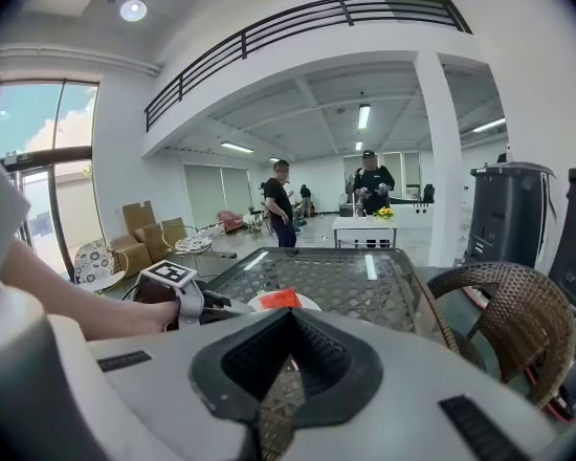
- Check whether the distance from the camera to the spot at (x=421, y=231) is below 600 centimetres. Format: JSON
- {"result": true}
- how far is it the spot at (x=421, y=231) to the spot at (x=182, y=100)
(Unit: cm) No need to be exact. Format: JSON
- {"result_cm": 556}
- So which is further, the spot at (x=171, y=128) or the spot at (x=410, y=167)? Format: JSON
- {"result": "spot at (x=410, y=167)"}
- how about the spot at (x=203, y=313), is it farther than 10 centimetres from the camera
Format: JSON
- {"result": true}
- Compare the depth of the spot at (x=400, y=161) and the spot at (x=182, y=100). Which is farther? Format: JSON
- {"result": "spot at (x=400, y=161)"}
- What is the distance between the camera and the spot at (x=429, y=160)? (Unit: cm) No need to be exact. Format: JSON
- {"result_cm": 406}
